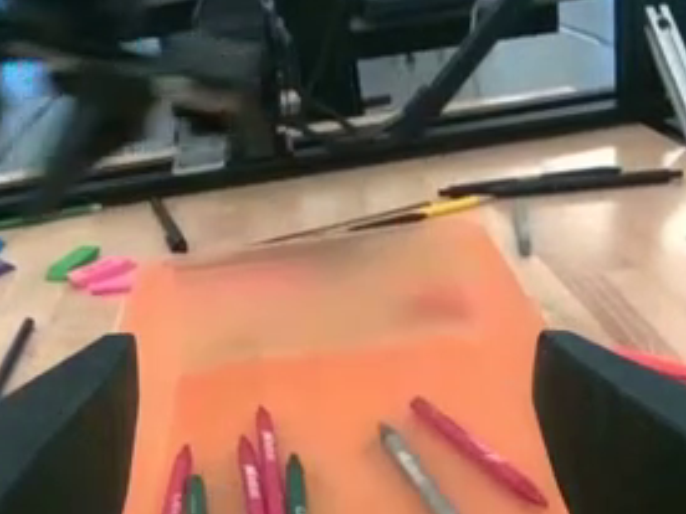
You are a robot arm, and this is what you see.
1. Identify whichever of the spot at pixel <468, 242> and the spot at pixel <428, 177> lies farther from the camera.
spot at pixel <428, 177>
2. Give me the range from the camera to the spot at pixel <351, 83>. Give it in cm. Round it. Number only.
119
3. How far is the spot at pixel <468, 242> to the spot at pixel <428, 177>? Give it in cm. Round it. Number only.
15
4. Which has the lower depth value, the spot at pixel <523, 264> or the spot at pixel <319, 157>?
spot at pixel <523, 264>
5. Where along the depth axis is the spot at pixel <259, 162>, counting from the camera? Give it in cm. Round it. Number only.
75
